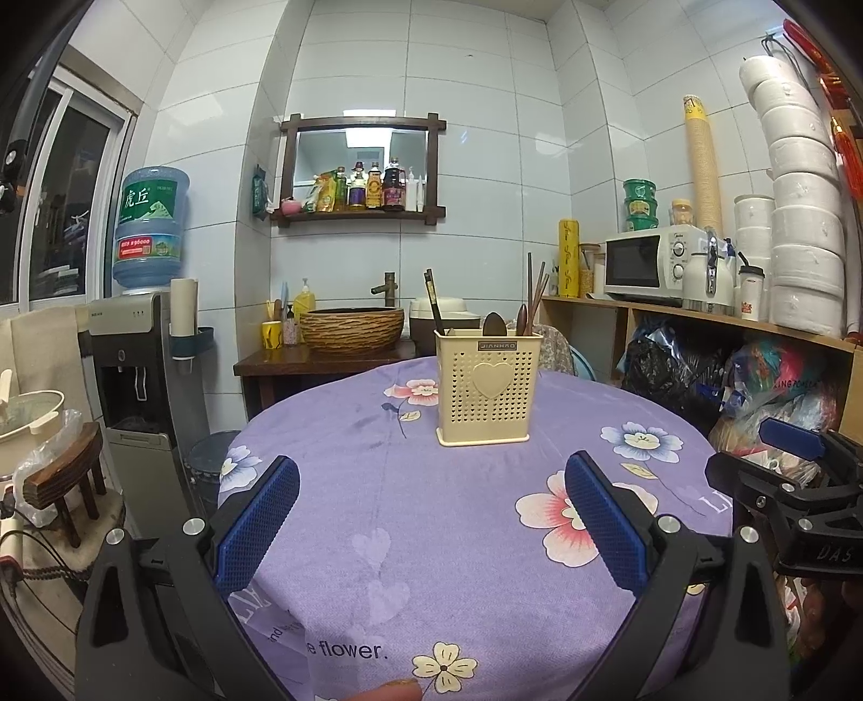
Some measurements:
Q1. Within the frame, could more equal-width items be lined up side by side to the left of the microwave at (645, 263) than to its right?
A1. yes

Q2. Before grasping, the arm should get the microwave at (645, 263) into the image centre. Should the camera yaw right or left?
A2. right

